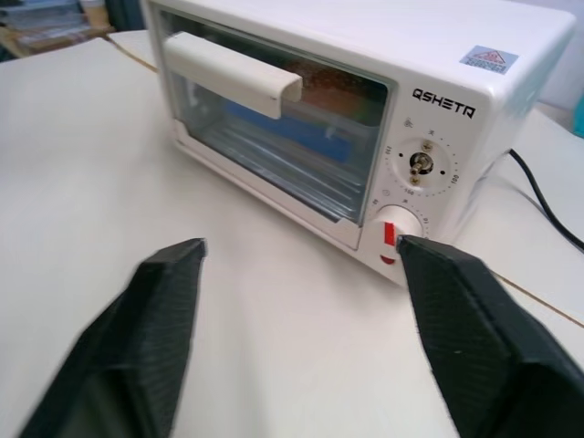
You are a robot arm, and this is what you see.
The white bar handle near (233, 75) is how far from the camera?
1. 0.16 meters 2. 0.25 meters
2. 0.25 meters
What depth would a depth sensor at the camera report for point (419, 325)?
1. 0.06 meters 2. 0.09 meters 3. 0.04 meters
2. 0.09 meters
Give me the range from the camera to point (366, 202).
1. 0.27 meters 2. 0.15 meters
1. 0.27 meters
